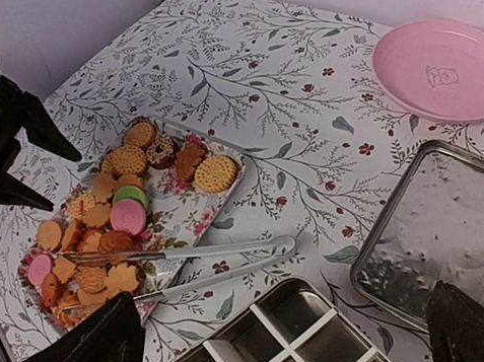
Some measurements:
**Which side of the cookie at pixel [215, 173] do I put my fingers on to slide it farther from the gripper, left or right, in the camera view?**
Right.

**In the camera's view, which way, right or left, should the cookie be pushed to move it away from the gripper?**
Left.

